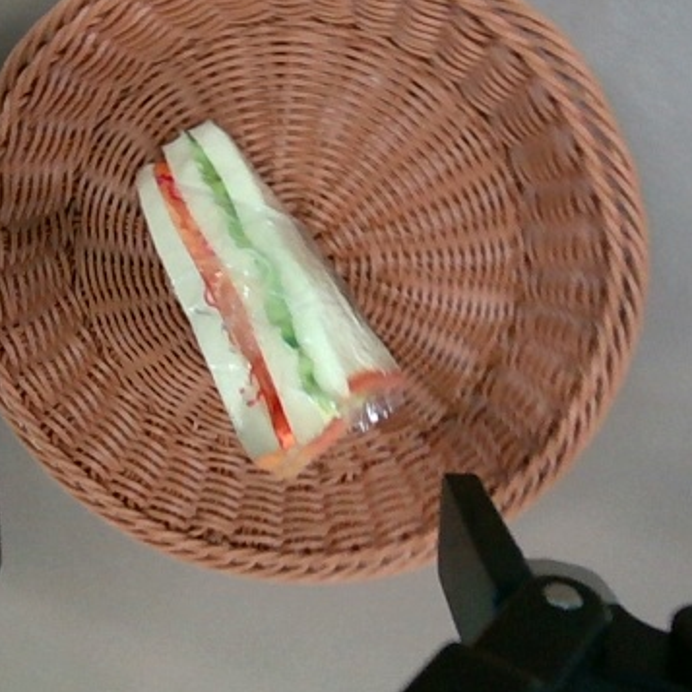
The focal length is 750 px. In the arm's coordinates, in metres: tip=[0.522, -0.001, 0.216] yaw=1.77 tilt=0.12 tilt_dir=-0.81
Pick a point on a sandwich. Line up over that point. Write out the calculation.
Sandwich: pixel (260, 301)
Going straight down, the gripper lands at: (276, 319)
Offset right in the picture ≈ -0.006 m
Offset up in the picture ≈ 0.004 m
Picture right, in the arm's axes = (cos(yaw), sin(yaw)) = (cos(1.77), sin(1.77)) = (-0.198, 0.980)
Picture up, in the arm's axes = (-sin(yaw), cos(yaw)) = (-0.980, -0.198)
Move = offset right * picture right + offset up * picture up = -0.006 * (-0.198, 0.980) + 0.004 * (-0.980, -0.198) = (-0.003, -0.007) m
New position = tip + move = (0.522, -0.001) + (-0.003, -0.007) = (0.519, -0.008) m
Length of the move = sqrt((-0.003)^2 + (-0.007)^2) = 0.008 m
Lined up before the move (within 0.02 m)? 0.008 < 0.02, so yes
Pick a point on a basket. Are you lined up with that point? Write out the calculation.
Basket: pixel (470, 136)
Going straight down, the gripper lands at: (276, 319)
Offset right in the picture ≈ 0.079 m
Offset up in the picture ≈ 0.056 m
Picture right, in the arm's axes = (cos(yaw), sin(yaw)) = (cos(1.77), sin(1.77)) = (-0.198, 0.980)
Picture up, in the arm's axes = (-sin(yaw), cos(yaw)) = (-0.980, -0.198)
Move = offset right * picture right + offset up * picture up = 0.079 * (-0.198, 0.980) + 0.056 * (-0.980, -0.198) = (-0.071, 0.066) m
New position = tip + move = (0.522, -0.001) + (-0.071, 0.066) = (0.451, 0.065) m
Length of the move = sqrt((-0.071)^2 + 0.066^2) = 0.097 m
Lined up (within 0.02 m)? 0.097 >= 0.02, so no
